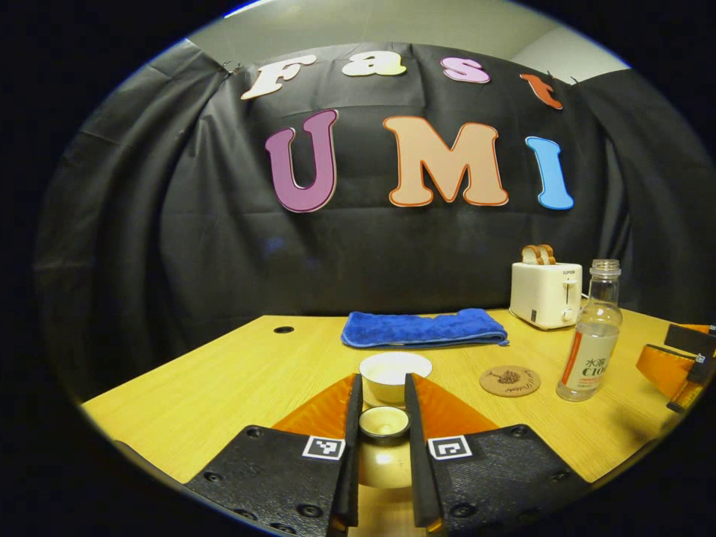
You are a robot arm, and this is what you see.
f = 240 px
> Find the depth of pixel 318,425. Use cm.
~8.1 cm
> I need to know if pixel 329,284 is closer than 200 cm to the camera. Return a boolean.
true
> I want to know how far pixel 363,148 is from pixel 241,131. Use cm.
~45.1 cm
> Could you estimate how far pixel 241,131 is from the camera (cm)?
~62.0 cm
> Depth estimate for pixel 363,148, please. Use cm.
~58.3 cm
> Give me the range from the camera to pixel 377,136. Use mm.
~573 mm
